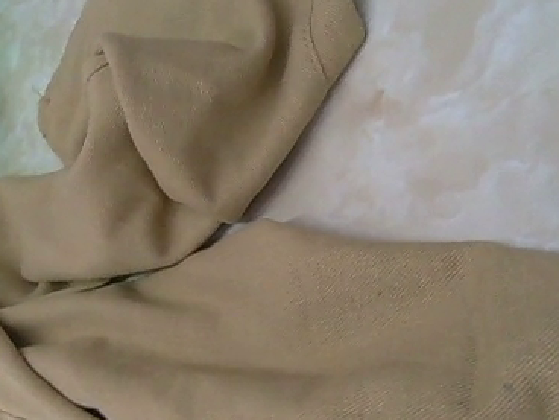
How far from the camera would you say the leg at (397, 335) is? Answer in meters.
About 0.22 meters.
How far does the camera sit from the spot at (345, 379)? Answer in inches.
About 9 inches.
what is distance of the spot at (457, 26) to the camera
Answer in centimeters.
About 24 centimeters.
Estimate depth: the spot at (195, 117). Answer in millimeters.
About 268 millimeters.
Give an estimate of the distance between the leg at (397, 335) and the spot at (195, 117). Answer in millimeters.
About 128 millimeters.
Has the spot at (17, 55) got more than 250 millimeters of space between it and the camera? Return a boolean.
True
